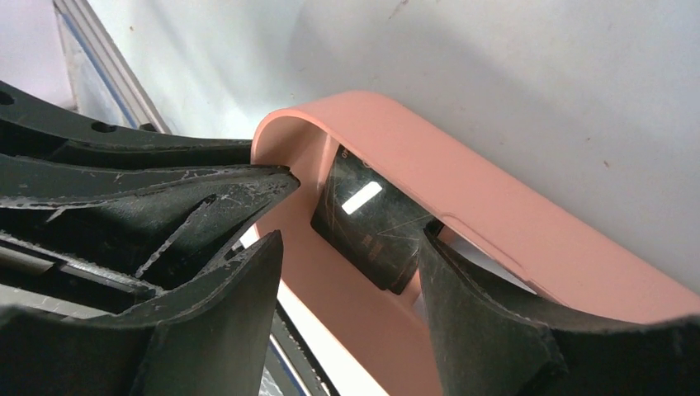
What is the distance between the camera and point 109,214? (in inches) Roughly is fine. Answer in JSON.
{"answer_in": 5}
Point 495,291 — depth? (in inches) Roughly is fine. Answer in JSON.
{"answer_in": 3}
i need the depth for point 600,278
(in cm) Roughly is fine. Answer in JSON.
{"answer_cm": 9}
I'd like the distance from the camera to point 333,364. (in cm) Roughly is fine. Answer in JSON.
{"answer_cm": 29}
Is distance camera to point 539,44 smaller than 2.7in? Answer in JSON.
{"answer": false}
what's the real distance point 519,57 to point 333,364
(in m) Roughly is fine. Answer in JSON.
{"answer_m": 0.26}
